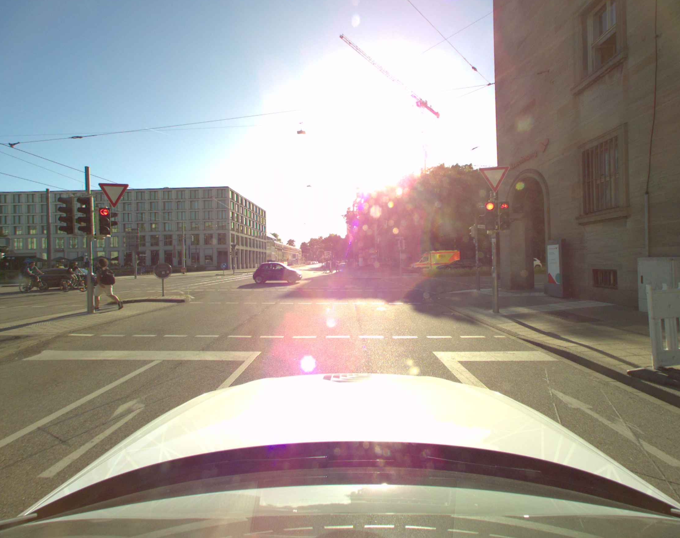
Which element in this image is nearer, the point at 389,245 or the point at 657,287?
the point at 657,287

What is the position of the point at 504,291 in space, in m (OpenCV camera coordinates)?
(7.13, 0.95, 12.90)

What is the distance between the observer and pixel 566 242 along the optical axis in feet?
32.6

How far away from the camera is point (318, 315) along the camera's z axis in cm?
895

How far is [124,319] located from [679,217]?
13.8 metres

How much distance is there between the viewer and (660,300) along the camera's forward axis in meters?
3.64

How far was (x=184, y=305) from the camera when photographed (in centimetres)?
1085

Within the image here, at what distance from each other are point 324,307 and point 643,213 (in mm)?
9134

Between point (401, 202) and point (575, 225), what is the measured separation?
35.0 meters

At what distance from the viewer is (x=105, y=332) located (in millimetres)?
6869

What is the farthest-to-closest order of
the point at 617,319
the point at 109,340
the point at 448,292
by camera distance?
the point at 448,292 > the point at 617,319 > the point at 109,340

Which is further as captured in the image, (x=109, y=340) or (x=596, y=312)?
(x=596, y=312)

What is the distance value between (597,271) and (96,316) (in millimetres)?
14860

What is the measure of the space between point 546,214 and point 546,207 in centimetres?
28

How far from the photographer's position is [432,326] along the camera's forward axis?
717cm

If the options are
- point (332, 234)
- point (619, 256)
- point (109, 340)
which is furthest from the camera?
point (332, 234)

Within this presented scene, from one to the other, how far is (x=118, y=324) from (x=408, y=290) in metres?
12.3

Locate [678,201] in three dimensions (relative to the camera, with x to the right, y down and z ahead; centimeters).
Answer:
(755, -149, 651)

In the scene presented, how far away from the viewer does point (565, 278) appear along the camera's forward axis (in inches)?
380

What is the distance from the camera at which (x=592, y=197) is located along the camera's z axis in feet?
29.3

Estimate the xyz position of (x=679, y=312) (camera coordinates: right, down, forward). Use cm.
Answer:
(420, 53, 365)

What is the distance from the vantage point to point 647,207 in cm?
718

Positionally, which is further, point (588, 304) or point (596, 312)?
point (588, 304)
